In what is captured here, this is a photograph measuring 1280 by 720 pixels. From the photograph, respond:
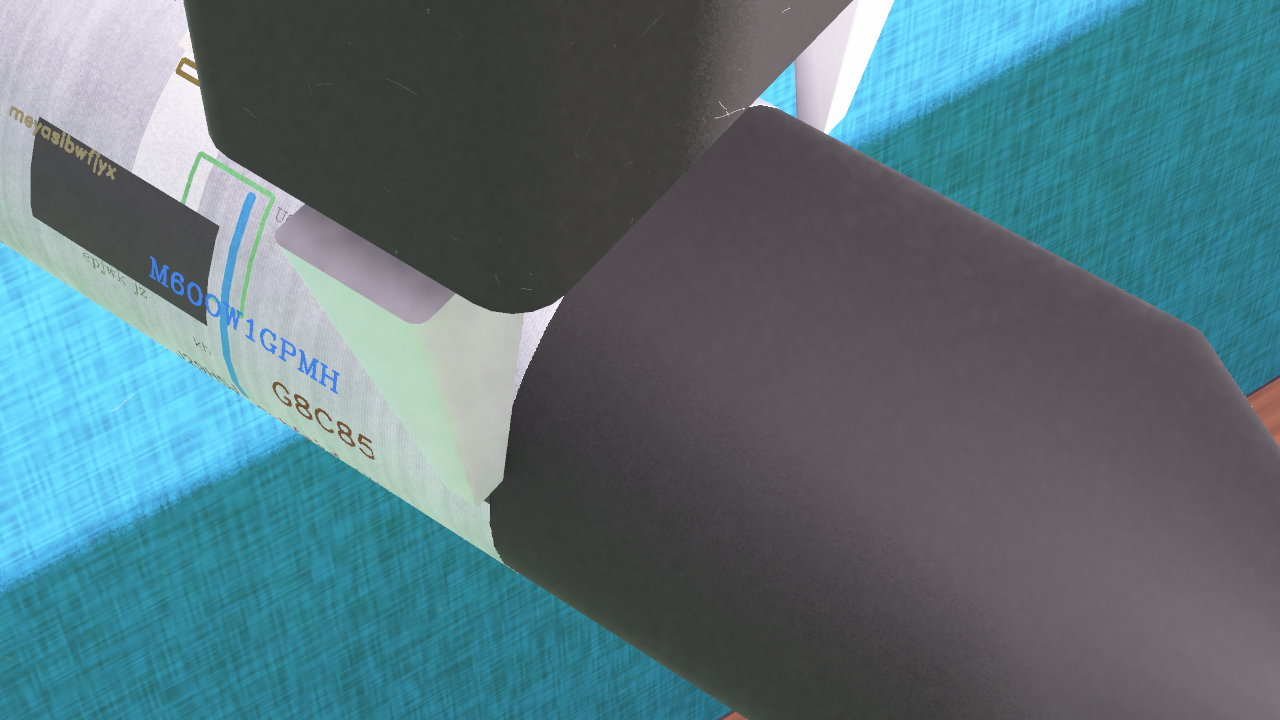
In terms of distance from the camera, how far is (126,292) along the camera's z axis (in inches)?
15.46

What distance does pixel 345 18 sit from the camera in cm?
25.1

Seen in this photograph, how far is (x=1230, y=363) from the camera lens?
1.47m

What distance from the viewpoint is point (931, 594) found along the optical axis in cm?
32.3

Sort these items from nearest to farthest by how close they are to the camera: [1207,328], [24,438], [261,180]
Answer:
[261,180] → [24,438] → [1207,328]

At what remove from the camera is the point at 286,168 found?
11.06 inches

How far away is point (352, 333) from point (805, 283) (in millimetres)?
71

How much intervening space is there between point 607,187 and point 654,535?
0.283 ft

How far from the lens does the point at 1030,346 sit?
1.092 feet

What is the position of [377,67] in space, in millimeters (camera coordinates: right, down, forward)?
(-29, -32, 253)

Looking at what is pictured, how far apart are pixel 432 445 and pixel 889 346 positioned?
0.07 metres

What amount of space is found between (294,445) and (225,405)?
1.98 inches

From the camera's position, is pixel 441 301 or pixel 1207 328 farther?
pixel 1207 328

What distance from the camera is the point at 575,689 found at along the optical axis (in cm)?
123.8

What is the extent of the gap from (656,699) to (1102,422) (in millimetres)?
994

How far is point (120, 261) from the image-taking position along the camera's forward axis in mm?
387

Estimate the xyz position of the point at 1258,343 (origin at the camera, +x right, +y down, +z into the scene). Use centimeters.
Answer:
(39.1, -1.0, 147.3)

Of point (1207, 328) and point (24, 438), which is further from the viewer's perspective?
point (1207, 328)

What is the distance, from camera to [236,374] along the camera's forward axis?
0.39 meters

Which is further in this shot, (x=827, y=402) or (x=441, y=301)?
(x=827, y=402)

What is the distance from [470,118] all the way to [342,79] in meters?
0.02

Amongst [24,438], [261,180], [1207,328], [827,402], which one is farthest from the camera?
[1207,328]

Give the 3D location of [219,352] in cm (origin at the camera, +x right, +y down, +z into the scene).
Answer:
(-7.0, -0.1, 38.6)
